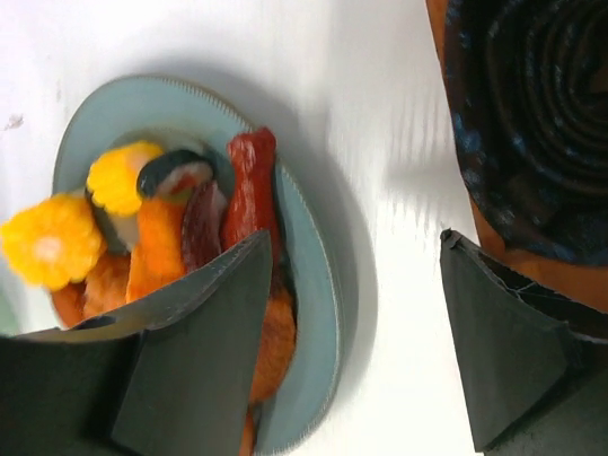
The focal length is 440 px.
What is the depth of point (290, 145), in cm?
20.9
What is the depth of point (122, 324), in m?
0.072
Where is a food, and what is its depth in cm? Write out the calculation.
Pixel: (53, 244)
Opposite edges: (8, 263), (95, 226)
Apparent size = sqrt((95 - 8)^2 + (263 - 226)^2) = 95 px
Actual size: about 4.7 cm
Depth = focal length * actual size / apparent size = 440 * 4.7 / 95 = 21.8 cm
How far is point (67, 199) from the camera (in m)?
0.238
